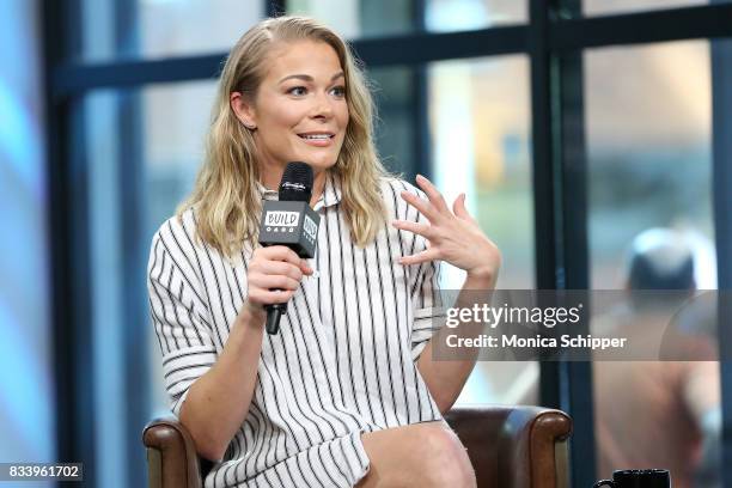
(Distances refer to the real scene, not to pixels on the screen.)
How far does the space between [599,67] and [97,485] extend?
2.89 m

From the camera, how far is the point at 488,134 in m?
8.52

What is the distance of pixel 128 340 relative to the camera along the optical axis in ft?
31.5

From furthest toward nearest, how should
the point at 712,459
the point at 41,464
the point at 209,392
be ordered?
the point at 41,464, the point at 712,459, the point at 209,392

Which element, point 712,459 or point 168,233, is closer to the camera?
point 168,233

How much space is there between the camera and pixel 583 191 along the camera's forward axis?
26.6ft

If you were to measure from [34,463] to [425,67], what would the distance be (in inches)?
87.9

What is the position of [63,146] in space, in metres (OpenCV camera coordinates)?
(-1.19, -0.38, 9.47)

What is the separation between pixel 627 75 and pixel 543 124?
0.37 metres

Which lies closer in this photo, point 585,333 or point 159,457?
point 159,457

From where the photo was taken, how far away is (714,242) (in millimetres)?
7816

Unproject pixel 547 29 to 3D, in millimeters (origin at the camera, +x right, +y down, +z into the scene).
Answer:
(591, -700, 7844)

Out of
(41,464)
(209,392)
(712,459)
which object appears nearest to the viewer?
(209,392)

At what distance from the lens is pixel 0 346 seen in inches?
354

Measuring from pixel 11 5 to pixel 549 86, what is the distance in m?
2.38

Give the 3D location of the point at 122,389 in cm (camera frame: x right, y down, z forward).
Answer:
(-97, 58, 961)

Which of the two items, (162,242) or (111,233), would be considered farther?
(111,233)

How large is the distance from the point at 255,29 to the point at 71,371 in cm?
487

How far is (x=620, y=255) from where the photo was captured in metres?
8.05

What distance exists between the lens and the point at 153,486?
4.57 meters

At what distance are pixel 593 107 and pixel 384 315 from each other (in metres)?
3.51

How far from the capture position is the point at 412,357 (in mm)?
4789

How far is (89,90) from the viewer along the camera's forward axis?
9266 millimetres
